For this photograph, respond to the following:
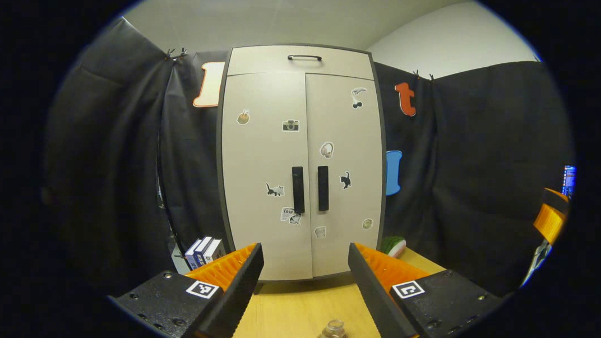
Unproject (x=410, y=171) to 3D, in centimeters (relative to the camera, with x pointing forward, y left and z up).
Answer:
(94.8, -66.7, -2.1)

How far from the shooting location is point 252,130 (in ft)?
1.55

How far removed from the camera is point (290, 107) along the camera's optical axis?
0.48 meters

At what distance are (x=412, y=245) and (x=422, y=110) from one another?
1098 millimetres

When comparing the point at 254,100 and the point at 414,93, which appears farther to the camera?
the point at 414,93

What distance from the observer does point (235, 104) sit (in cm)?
46.5

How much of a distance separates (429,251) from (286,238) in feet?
4.05

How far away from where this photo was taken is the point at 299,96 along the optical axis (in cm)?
48.0

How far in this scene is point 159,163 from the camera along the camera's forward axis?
0.70m

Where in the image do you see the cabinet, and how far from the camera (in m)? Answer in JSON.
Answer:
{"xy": [302, 165], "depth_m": 0.486}

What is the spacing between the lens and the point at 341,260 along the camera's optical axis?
532mm

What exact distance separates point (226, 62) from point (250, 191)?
49.1 centimetres

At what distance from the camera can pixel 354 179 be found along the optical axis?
0.51 metres

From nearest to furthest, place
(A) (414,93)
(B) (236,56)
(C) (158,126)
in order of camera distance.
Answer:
(B) (236,56) < (C) (158,126) < (A) (414,93)

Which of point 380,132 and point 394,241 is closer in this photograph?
point 380,132

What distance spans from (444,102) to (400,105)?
360mm

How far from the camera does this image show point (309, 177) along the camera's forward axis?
19.41 inches

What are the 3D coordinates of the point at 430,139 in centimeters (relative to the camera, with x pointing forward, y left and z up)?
(92.8, -84.6, 21.9)
